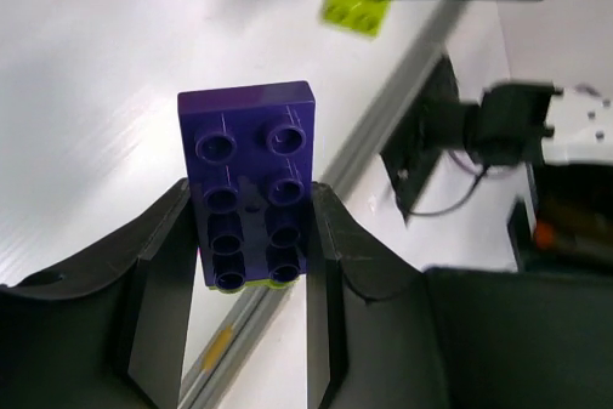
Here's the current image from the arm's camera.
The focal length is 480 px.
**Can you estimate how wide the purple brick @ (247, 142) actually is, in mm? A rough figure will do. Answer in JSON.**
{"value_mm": 31}

